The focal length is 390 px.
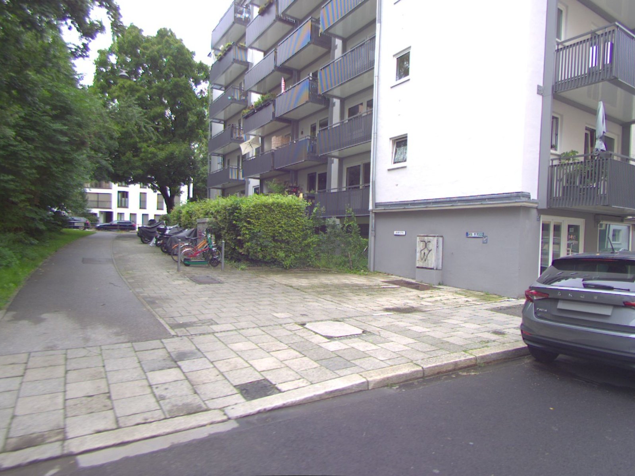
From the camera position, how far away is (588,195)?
932 cm

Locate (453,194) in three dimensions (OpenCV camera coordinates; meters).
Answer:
(3.91, -1.21, 11.42)

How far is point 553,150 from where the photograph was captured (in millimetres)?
10832

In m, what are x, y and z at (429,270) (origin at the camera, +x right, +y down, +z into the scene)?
(3.32, 0.93, 11.72)

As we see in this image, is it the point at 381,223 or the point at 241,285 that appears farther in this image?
the point at 381,223

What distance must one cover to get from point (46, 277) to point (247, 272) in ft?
16.4

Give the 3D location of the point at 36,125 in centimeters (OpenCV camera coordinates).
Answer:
(-828, -319, 1122)

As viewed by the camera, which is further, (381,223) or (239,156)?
(239,156)

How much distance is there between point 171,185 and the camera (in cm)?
3930

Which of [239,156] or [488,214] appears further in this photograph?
[239,156]

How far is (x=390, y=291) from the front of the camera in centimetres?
983

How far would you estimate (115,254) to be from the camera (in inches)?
588

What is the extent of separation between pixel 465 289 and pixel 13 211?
1354 cm

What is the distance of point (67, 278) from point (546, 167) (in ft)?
39.7

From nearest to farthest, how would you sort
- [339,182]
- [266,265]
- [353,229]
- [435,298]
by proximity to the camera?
[435,298] < [266,265] < [353,229] < [339,182]

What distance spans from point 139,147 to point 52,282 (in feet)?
91.8

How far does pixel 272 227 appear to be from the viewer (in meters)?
12.9

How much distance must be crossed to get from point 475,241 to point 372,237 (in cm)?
414

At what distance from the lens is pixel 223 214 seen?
1460 centimetres

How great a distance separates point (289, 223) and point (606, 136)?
1035cm

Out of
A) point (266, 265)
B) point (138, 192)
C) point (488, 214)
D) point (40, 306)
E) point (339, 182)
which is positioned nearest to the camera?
point (40, 306)

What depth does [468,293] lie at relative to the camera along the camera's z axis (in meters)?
9.91

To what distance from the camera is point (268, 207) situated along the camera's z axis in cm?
1276
